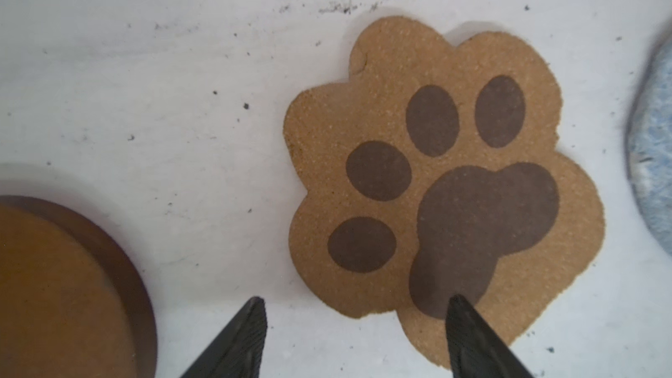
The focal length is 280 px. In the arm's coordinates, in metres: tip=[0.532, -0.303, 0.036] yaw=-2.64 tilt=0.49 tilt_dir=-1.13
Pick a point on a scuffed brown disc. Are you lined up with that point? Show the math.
Scuffed brown disc: at (60, 318)
Spot straight below the gripper: (354, 301)
Offset right in the image ≈ -0.101 m
Offset up in the image ≈ -0.002 m
Image right, in the arm's axes = (cos(yaw), sin(yaw)) = (cos(-2.64), sin(-2.64)) = (-0.877, -0.481)
Image up, in the arm's axes = (-sin(yaw), cos(yaw)) = (0.481, -0.877)
Move = offset right × image right + offset up × image up = -0.101 × (-0.877, -0.481) + (-0.002) × (0.481, -0.877) = (0.088, 0.050) m
Target = tip + move = (0.532, -0.303) + (0.088, 0.050) = (0.620, -0.253) m
Length of the move = √(0.088² + 0.050²) = 0.101 m
Lined up (within 0.02 m)? 0.101 ≥ 0.02, so no
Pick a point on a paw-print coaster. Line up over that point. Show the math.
Paw-print coaster: at (447, 203)
Spot straight below the gripper: (354, 301)
Offset right in the image ≈ 0.036 m
Offset up in the image ≈ 0.034 m
Image right, in the arm's axes = (cos(yaw), sin(yaw)) = (cos(-2.64), sin(-2.64)) = (-0.877, -0.481)
Image up, in the arm's axes = (-sin(yaw), cos(yaw)) = (0.481, -0.877)
Move = offset right × image right + offset up × image up = 0.036 × (-0.877, -0.481) + 0.034 × (0.481, -0.877) = (-0.015, -0.047) m
Target = tip + move = (0.532, -0.303) + (-0.015, -0.047) = (0.517, -0.350) m
Length of the move = √((-0.015)² + (-0.047)²) = 0.049 m
Lined up already (within 0.02 m)? 0.049 ≥ 0.02, so no
